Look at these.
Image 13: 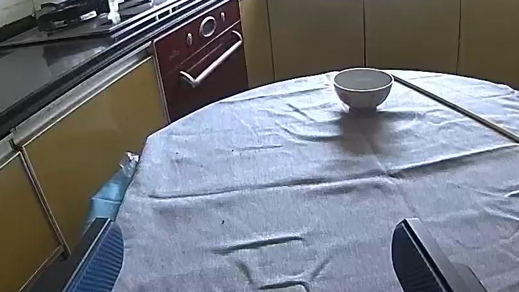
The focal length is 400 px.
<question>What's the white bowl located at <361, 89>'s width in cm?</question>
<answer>10.2 centimeters</answer>
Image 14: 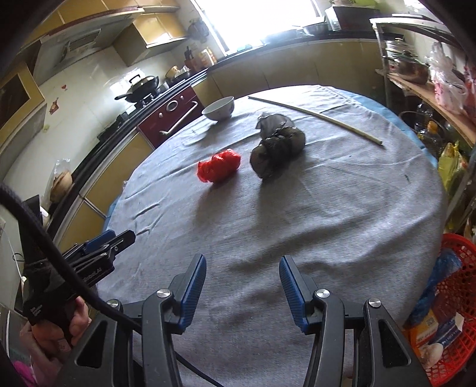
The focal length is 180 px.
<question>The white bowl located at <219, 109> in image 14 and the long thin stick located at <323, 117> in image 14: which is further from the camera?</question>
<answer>The white bowl</answer>
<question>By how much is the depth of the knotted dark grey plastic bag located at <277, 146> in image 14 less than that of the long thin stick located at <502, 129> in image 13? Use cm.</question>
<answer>33.8 centimeters</answer>
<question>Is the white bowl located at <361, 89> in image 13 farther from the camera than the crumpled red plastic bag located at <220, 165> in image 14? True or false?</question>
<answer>True</answer>
